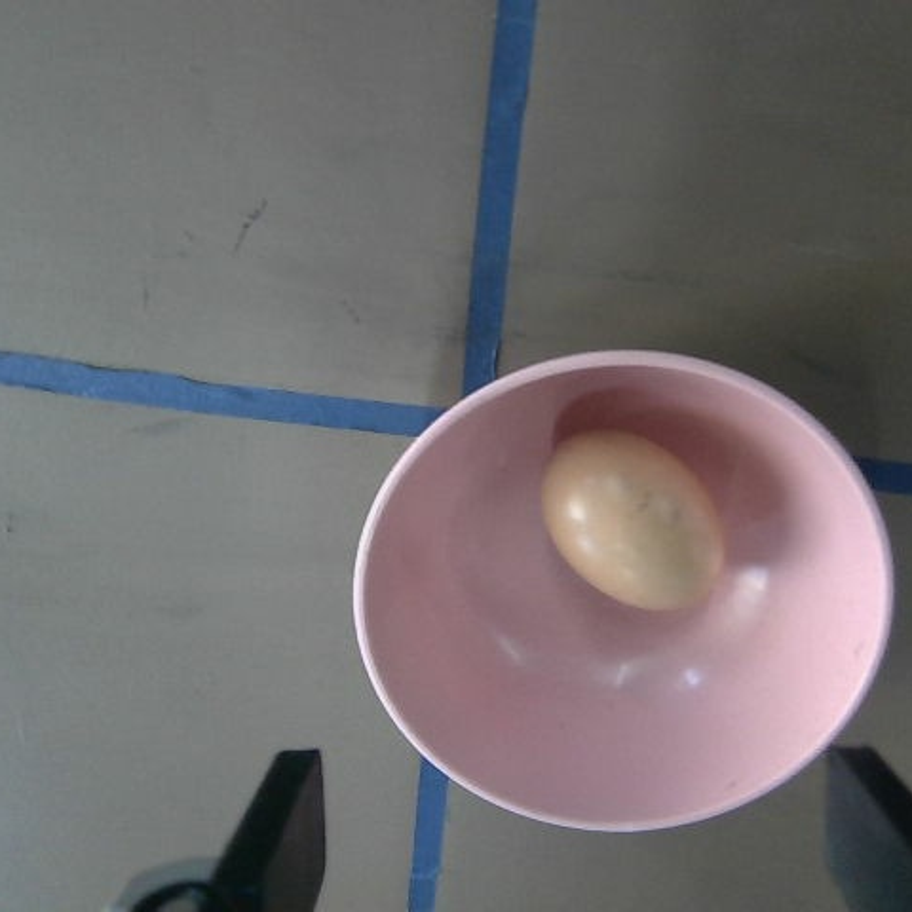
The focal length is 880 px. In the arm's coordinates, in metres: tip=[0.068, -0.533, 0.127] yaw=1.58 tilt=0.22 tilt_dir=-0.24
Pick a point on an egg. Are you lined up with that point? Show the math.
Egg: pixel (633, 517)
Where the gripper would land: (561, 559)
Error right in the picture ≈ 0.019 m
Error up in the picture ≈ 0.015 m
Picture right, in the arm's axes = (cos(yaw), sin(yaw)) = (cos(1.58), sin(1.58)) = (-0.009, 1.000)
Picture up, in the arm's axes = (-sin(yaw), cos(yaw)) = (-1.000, -0.009)
Move = error right × picture right + error up × picture up = 0.019 × (-0.009, 1.000) + 0.015 × (-1.000, -0.009) = (-0.015, 0.019) m
New position = tip + move = (0.068, -0.533) + (-0.015, 0.019) = (0.053, -0.514) m
Distance to move = √((-0.015)² + 0.019²) = 0.024 m
Lined up (within 0.02 m)? 0.024 ≥ 0.02, so no
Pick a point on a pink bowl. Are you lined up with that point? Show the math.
Pink bowl: pixel (513, 722)
Where the gripper would land: (561, 559)
Error right in the picture ≈ -0.014 m
Error up in the picture ≈ -0.051 m
Picture right, in the arm's axes = (cos(yaw), sin(yaw)) = (cos(1.58), sin(1.58)) = (-0.009, 1.000)
Picture up, in the arm's axes = (-sin(yaw), cos(yaw)) = (-1.000, -0.009)
Move = error right × picture right + error up × picture up = -0.014 × (-0.009, 1.000) + (-0.051) × (-1.000, -0.009) = (0.051, -0.014) m
New position = tip + move = (0.068, -0.533) + (0.051, -0.014) = (0.119, -0.547) m
Distance to move = √(0.051² + (-0.014)²) = 0.053 m
Lined up (within 0.02 m)? 0.053 ≥ 0.02, so no
